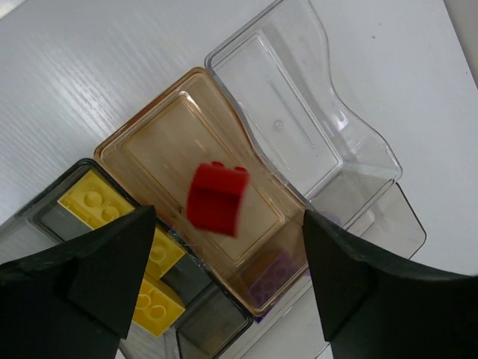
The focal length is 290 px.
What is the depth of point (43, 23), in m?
0.194
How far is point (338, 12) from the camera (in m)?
0.260
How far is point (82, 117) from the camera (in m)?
0.211
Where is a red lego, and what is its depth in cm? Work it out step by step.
Position in the image: (218, 186)
Opposite edges: (208, 230), (223, 165)
Size in the image = sqrt((223 - 208)^2 + (230 - 165)^2) = 67 px
Actual size: about 4.9 cm
Depth = focal length * actual size / size in the image = 290 * 4.9 / 67 = 21.2 cm
